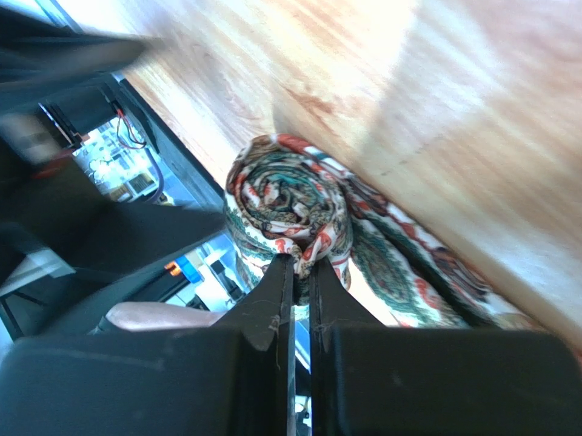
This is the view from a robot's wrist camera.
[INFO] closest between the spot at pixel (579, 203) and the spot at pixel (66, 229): the spot at pixel (579, 203)
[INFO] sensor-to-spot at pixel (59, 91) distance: 129 millimetres
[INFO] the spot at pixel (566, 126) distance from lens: 61 millimetres
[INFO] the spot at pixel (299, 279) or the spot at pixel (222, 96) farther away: the spot at pixel (222, 96)
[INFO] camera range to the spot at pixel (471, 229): 98 millimetres
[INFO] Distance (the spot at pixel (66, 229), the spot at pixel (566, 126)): 214 millimetres
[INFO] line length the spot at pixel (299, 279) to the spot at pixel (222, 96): 116 millimetres
